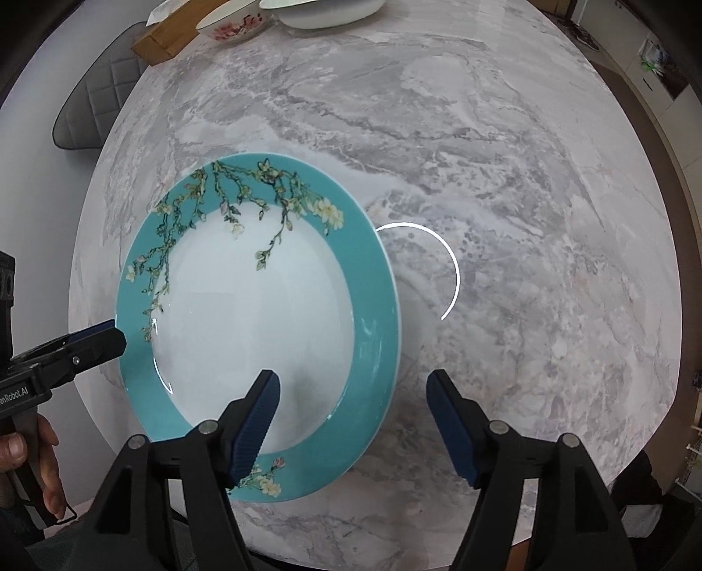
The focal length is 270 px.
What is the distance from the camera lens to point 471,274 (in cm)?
14.9

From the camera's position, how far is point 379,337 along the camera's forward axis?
122mm

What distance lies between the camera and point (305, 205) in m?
0.141

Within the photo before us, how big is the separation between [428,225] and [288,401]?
0.450ft

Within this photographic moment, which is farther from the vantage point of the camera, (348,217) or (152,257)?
(152,257)

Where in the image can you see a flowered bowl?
[237,26]

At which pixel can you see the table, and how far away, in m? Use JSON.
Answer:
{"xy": [505, 175], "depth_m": 0.146}

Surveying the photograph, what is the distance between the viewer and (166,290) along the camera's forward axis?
0.577 ft

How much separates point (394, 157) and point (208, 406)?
8.64 inches

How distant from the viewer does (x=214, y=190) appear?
0.154 m

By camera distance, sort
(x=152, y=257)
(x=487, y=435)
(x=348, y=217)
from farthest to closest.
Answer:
1. (x=152, y=257)
2. (x=348, y=217)
3. (x=487, y=435)

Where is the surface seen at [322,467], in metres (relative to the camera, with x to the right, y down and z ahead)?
(-0.015, 0.082, 0.119)

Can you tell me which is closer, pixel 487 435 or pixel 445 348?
pixel 487 435

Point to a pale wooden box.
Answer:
[175, 38]

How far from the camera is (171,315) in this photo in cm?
17.6

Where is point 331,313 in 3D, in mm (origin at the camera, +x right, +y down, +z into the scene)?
(-11, 5, 151)

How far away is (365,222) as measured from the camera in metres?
0.116

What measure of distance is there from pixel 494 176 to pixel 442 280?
0.275 feet

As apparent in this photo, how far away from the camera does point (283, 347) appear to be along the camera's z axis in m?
0.159

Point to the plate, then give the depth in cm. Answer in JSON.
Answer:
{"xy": [264, 316], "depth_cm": 16.2}

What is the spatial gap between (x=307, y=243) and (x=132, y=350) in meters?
0.164
